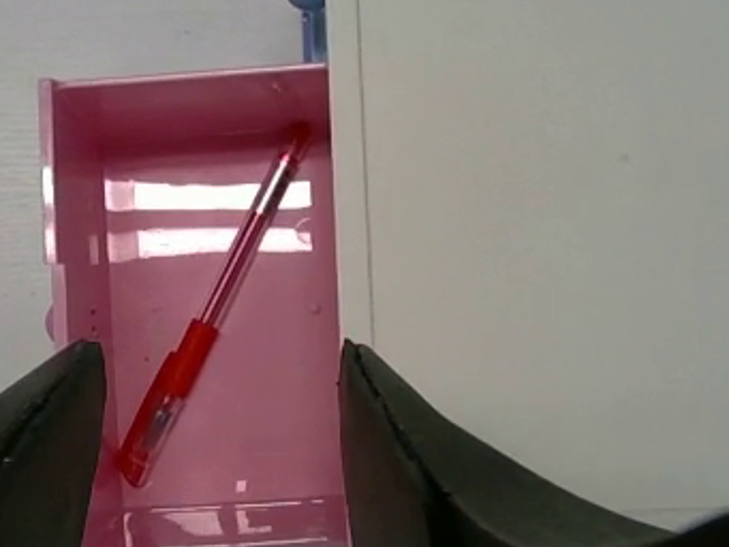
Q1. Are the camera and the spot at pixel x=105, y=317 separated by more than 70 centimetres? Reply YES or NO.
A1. NO.

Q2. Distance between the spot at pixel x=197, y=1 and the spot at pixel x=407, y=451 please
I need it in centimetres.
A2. About 36.5 centimetres.

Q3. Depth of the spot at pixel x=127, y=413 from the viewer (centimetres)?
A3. About 31.1 centimetres.

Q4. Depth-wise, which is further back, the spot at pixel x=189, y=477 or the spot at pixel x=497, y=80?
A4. The spot at pixel x=189, y=477.

